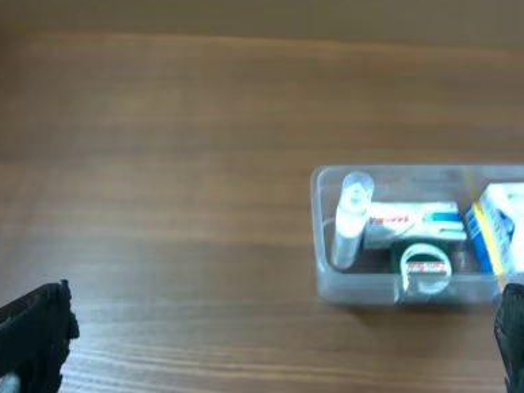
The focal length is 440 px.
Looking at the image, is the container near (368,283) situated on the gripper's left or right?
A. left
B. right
B.
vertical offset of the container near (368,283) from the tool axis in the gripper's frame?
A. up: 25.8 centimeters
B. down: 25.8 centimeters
B.
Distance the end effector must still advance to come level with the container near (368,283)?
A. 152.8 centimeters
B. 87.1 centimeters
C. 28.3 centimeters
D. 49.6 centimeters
C.
